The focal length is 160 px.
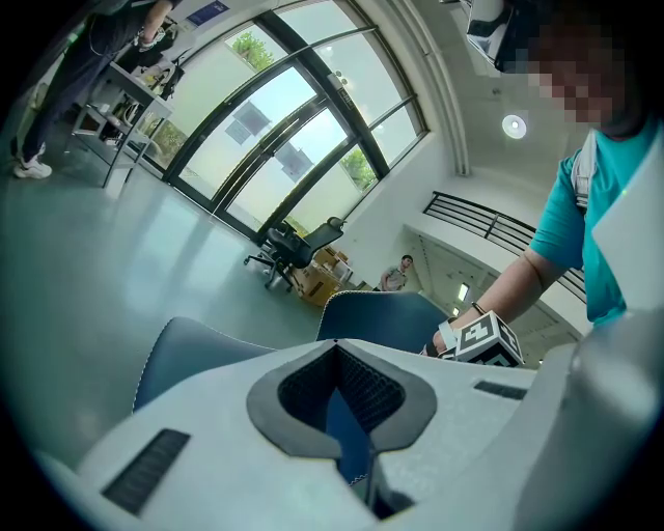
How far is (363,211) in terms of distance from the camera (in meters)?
2.76

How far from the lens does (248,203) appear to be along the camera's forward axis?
6.706 feet

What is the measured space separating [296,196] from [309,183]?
0.997 feet

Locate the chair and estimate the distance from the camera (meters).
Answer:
(384, 316), 0.402 meters

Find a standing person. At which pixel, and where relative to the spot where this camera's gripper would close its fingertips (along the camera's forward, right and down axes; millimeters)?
[399,273], offset (2410, 1053, 100)

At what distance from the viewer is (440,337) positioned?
9.05 inches

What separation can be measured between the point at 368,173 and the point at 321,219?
1.32 meters

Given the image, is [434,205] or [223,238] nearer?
[223,238]

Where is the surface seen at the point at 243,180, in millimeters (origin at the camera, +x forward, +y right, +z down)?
(1835, -1285, -1152)

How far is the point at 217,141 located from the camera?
4.667 feet

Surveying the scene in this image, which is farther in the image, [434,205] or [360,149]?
[434,205]

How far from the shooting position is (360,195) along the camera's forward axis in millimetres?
2913

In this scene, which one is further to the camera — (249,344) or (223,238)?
(223,238)

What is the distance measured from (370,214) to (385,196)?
0.47 meters

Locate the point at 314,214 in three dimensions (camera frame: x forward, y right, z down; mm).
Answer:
(2630, -372, -866)

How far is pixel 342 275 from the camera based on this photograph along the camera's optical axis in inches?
97.41

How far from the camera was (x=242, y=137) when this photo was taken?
1553 millimetres

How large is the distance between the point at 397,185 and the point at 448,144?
87.49 inches

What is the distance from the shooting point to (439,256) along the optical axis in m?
3.68
